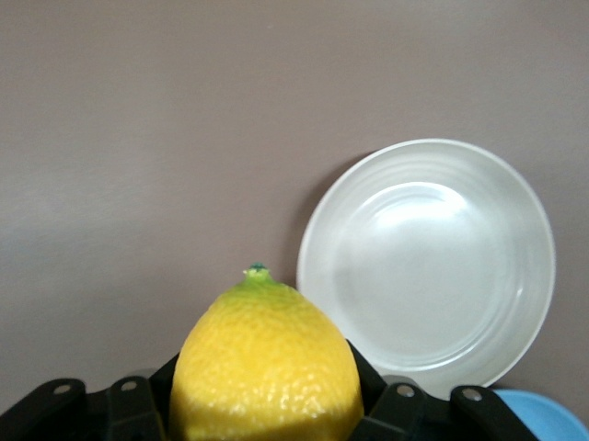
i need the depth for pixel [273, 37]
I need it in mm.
263 mm

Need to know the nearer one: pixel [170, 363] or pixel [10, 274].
pixel [170, 363]

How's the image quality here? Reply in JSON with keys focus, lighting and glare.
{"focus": "slightly soft", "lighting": "moderate, a bit uneven", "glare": "bright reflection inside the whitish dish"}

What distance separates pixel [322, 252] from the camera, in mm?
261 mm

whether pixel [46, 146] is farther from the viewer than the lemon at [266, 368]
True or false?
true

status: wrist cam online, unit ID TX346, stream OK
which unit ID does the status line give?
TX346

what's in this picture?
A yellow lemon with a greenish tip sits between black gripper fingers, with a round whitish dish and part of a blue object on a plain grey-brown surface.

